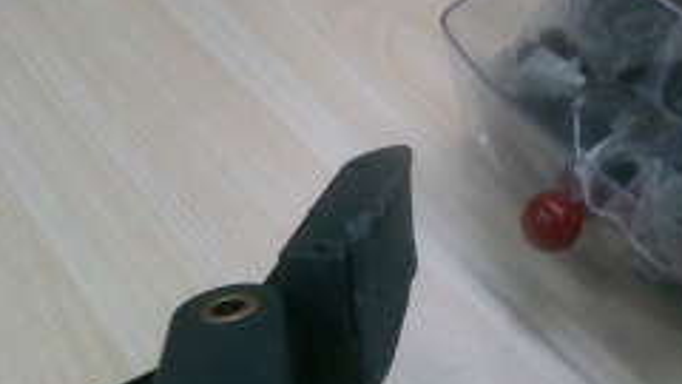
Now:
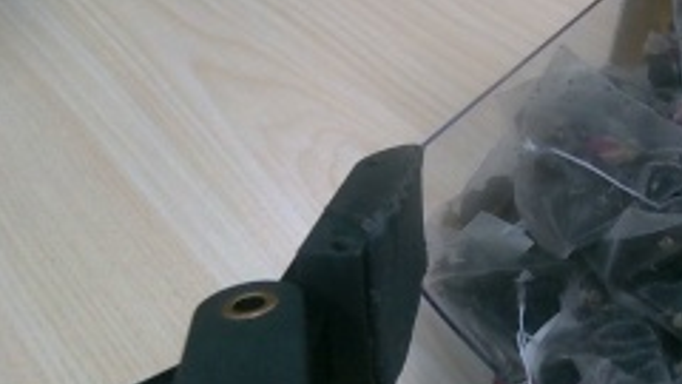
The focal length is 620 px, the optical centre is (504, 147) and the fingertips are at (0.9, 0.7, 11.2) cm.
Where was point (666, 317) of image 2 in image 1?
out of view
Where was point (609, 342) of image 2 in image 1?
[662, 149]
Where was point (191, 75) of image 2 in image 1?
out of view
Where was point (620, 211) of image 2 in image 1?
[671, 36]
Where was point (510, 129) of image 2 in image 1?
out of view
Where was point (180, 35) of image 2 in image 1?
out of view
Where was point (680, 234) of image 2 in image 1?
out of view
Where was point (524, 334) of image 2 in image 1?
[578, 152]
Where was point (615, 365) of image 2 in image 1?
[668, 165]
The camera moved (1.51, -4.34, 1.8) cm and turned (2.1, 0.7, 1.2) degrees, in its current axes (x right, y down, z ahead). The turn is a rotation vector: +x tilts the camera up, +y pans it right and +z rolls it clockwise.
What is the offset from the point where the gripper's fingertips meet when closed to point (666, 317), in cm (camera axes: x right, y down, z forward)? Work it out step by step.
Same point in image 1: out of view, so can't triangulate
Depth by eye ≈ 15.8 cm
Right of the camera = (x − centre x) × depth / focal length = (666 − 504) × 15.8 / 620 = 4.1 cm
Down from the camera = (y − centre y) × depth / focal length = (317 − 147) × 15.8 / 620 = 4.3 cm
From the fingertips = (right, down, depth) − fingertips = (4.1, 4.3, 15.8) − (0.9, 0.7, 11.2) = (3.2, 3.6, 4.6) cm
Between the fingers? no
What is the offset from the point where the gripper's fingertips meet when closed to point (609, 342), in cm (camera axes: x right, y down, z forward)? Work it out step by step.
Same point in image 1: (662, 149)
Lens distortion: small
Without the rotation = (662, 149) rotated by (-2.1, -0.7, -1.2) degrees = (654, 168)
Shift in y = 168 − 342 = -174 px
Pixels from centre = 168 − 147 = 21 px
Depth = (focal length × move down − pixels from centre × move ahead) / shift = (620 × (-4.34) − 21 × 1.8) / (-174) = (-2690.8 − 37.8) / (-174) = -2728.6 / (-174) = 15.7 cm
Right of the camera = (x − centre x) × depth / focal length = (609 − 504) × 15.7 / 620 = 2.7 cm
Down from the camera = (y − centre y) × depth / focal length = (342 − 147) × 15.7 / 620 = 4.9 cm
From the fingertips = (right, down, depth) − fingertips = (2.7, 4.9, 15.7) − (0.9, 0.7, 11.2) = (1.8, 4.2, 4.5) cm
Between the fingers? no
